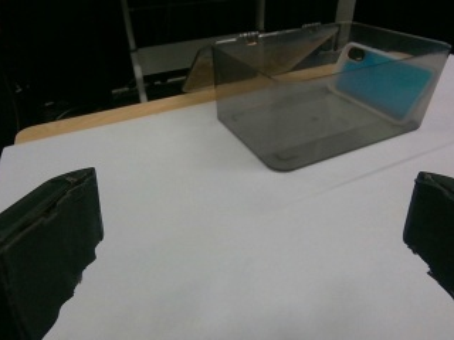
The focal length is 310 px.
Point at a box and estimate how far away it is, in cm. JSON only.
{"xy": [325, 87], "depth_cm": 28.3}
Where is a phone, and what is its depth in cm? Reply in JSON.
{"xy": [382, 81], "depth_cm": 31.1}
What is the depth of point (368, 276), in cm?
22.1
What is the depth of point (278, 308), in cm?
20.5
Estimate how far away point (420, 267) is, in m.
0.226
